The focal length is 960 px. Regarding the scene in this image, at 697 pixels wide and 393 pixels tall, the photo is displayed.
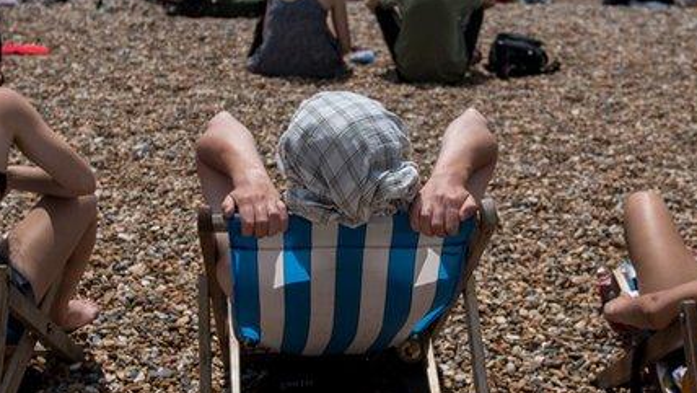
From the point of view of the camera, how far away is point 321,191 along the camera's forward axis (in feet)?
8.10

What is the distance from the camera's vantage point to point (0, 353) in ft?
9.09

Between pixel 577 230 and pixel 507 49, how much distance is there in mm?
3169

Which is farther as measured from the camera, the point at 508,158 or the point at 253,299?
the point at 508,158

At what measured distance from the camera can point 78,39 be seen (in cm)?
861

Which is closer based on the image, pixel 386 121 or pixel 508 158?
pixel 386 121

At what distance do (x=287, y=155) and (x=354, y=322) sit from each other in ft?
1.74

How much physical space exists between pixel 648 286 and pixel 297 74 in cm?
467

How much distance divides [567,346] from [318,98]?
169cm

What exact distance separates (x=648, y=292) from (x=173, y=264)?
2125 mm

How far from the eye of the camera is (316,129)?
2449 millimetres

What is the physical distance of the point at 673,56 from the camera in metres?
8.05

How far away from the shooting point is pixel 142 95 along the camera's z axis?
22.3 ft

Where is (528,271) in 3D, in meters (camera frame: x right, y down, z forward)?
(0.80, 0.33, 4.23)

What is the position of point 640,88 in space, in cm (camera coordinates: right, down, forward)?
(218, -80, 707)

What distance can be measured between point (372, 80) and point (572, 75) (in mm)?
1567

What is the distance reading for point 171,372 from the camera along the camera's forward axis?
3.55 metres

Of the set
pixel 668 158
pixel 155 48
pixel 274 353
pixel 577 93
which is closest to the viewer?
pixel 274 353

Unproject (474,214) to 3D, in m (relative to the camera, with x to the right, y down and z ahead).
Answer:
(0.33, 0.05, 2.51)

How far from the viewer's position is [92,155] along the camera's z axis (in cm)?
565

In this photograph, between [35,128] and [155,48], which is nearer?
[35,128]

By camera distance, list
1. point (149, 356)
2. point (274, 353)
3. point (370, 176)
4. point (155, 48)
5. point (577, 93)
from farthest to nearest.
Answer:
1. point (155, 48)
2. point (577, 93)
3. point (149, 356)
4. point (274, 353)
5. point (370, 176)

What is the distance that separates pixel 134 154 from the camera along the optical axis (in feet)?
18.5
